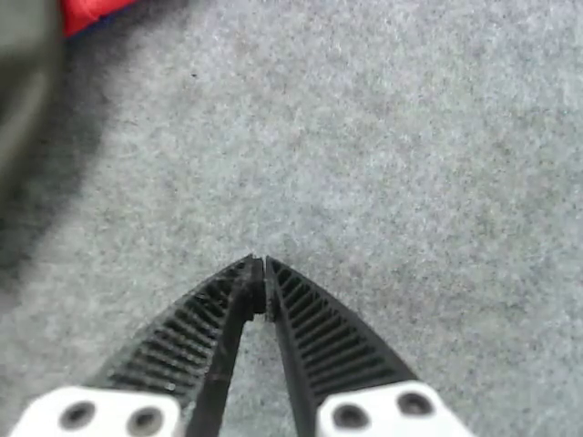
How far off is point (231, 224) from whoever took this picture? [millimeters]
137 millimeters
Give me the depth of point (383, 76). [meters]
0.145 meters
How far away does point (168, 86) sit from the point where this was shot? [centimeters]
13.9 centimeters
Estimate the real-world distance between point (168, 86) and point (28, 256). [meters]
0.071 meters
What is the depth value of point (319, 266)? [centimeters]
13.8 centimeters
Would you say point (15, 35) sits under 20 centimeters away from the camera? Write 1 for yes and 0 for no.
1
